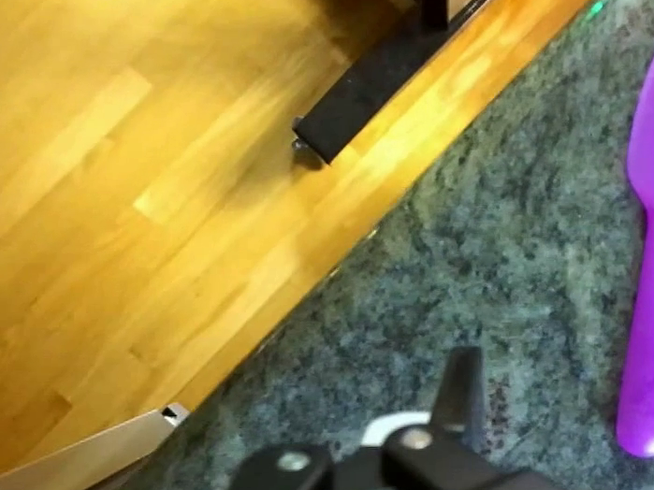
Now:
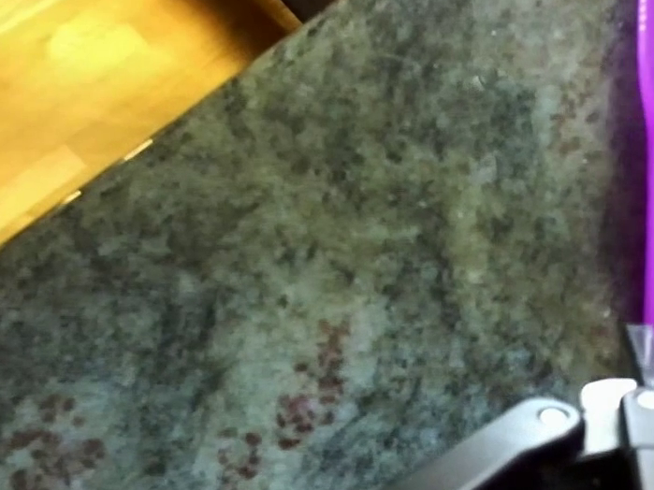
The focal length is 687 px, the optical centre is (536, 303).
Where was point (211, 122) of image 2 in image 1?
[401, 242]
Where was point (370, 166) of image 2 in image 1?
[513, 265]
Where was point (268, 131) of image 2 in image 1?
[440, 245]
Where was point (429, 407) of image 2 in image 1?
[566, 432]
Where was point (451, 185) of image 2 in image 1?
[571, 273]
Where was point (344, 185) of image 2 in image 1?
[497, 280]
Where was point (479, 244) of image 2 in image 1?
[593, 315]
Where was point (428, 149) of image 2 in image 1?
[553, 247]
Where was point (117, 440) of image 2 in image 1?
hidden
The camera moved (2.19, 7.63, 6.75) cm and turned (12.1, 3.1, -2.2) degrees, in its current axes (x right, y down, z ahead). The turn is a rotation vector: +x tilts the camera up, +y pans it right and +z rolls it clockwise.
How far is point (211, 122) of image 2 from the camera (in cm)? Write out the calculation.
Same point in image 1: (401, 242)
Lens distortion: small
Without the rotation = (401, 242) rotated by (-12.1, -3.1, 2.2) degrees = (361, 382)
Parallax in y = 382 − 122 = 260 px
Pixels from centre = 382 − 303 = 79 px
Depth = (focal length × move down − pixels from centre × move ahead) ÷ parallax = (687 × 7.63 − 79 × 6.75) ÷ 260 = (5241.81 − 533.25) ÷ 260 = 4708.56 ÷ 260 = 18.1 cm
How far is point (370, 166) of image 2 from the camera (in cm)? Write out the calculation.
Same point in image 1: (513, 265)
Lens distortion: small
Without the rotation = (513, 265) rotated by (-12.1, -3.1, 2.2) degrees = (474, 410)
Parallax in y = 410 − 166 = 244 px
Pixels from centre = 410 − 303 = 107 px
Depth = (focal length × move down − pixels from centre × move ahead) ÷ parallax = (687 × 7.63 − 107 × 6.75) ÷ 244 = (5241.81 − 722.25) ÷ 244 = 4519.56 ÷ 244 = 18.5 cm
